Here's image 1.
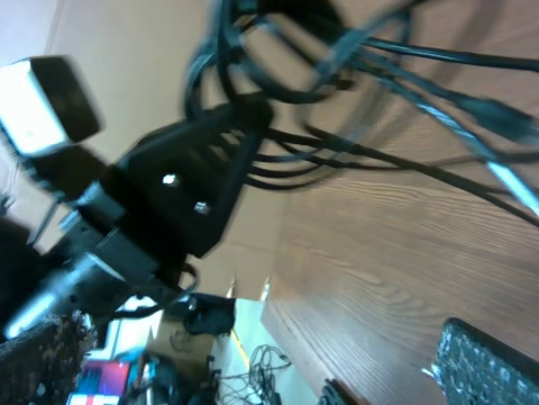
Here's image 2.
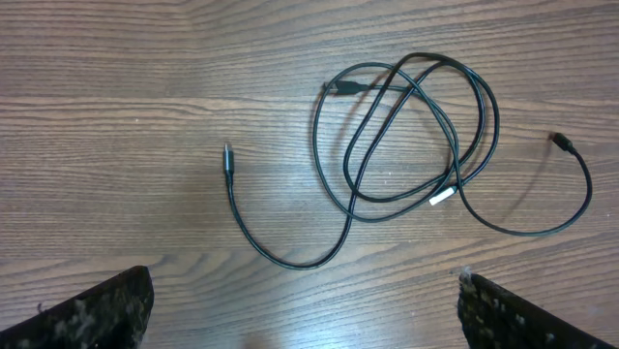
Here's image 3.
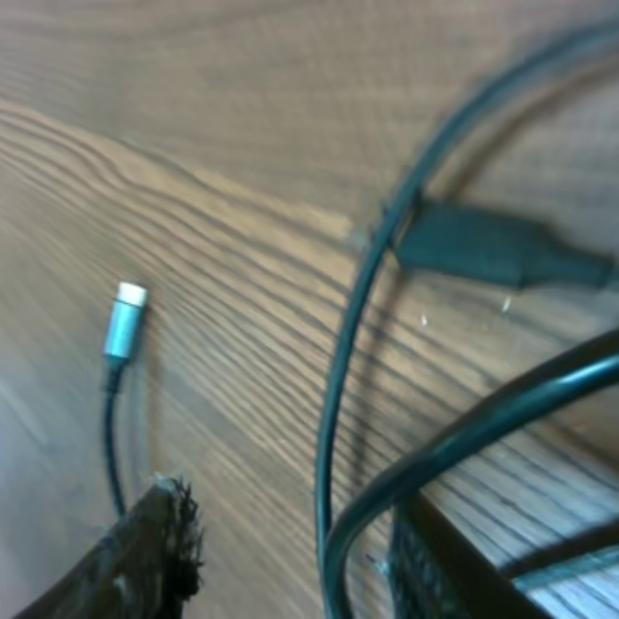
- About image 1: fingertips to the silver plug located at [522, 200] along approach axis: 309 millimeters
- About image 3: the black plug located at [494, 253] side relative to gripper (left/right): right
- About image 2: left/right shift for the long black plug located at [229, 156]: 84 millimeters left
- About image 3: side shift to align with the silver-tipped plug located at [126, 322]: 67 millimeters left
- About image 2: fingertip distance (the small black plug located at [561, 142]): 417 millimeters
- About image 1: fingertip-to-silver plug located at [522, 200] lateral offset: 292 millimeters right
